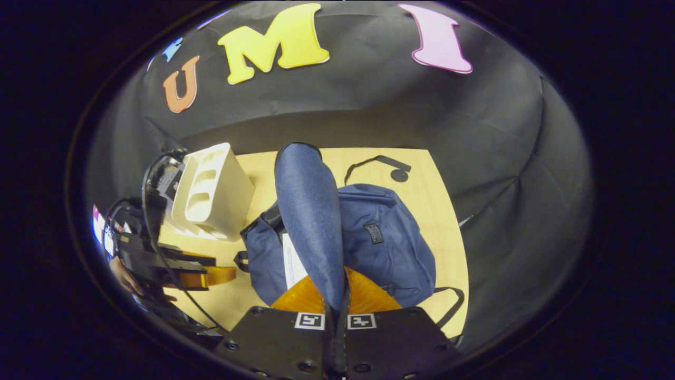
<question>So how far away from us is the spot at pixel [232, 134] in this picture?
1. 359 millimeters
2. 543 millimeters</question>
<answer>2</answer>
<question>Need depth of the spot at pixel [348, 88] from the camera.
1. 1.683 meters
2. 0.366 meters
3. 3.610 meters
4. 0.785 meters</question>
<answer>2</answer>
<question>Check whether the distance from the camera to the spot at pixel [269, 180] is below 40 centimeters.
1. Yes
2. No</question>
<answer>2</answer>
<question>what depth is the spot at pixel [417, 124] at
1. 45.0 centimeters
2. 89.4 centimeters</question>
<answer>1</answer>
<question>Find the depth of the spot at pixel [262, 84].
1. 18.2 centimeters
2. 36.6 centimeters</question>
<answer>2</answer>
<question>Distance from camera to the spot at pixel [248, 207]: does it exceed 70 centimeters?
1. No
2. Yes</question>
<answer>1</answer>
